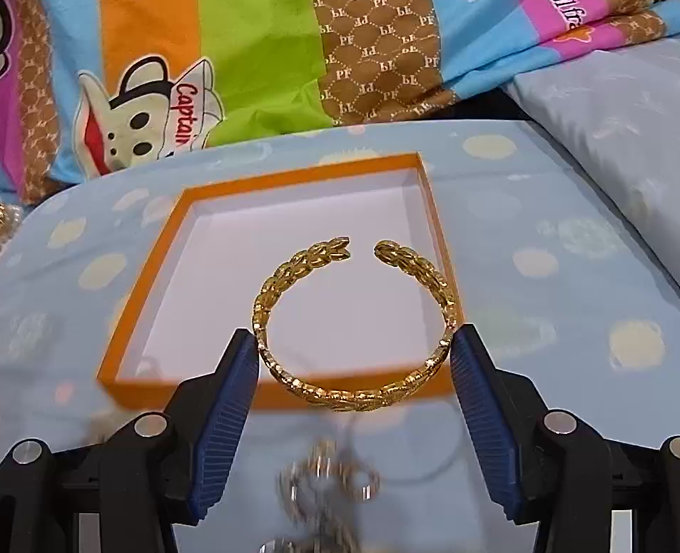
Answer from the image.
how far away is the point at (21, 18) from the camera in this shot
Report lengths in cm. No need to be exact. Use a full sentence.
The point at (21, 18) is at a depth of 49 cm.
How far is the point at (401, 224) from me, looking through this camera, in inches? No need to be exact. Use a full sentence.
The z-distance from the camera to the point at (401, 224) is 13 in.
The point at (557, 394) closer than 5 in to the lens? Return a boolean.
False
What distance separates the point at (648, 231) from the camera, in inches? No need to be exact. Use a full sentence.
The distance between the lens and the point at (648, 231) is 10 in.
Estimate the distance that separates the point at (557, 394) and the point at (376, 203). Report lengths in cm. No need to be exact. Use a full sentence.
The direct distance between the point at (557, 394) and the point at (376, 203) works out to 21 cm.
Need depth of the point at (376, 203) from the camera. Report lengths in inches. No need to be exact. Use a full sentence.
Seen from the camera, the point at (376, 203) lies at a depth of 14 in.
